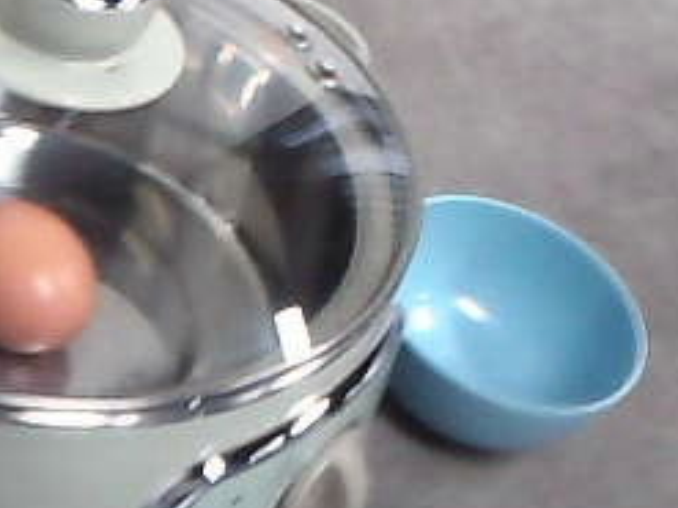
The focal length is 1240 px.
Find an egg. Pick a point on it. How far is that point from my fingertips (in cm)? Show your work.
Where the fingertips would meet: at (322, 385), depth ≈ 13.3 cm
Egg: at (17, 262), depth ≈ 40.2 cm
Ahead = object depth - fingertip depth = 40.2 - 13.3 = 26.9 cm
Right of the fingertips ≈ -9.8 cm
Down from the fingertips ≈ 1.5 cm
Total distance = sqrt(ahead^2 + right^2 + down^2) = sqrt(26.9^2 + (-9.8)^2 + 1.5^2) = 28.7 cm
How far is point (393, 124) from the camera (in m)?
0.45
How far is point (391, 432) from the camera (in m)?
0.50
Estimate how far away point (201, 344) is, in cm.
45.0
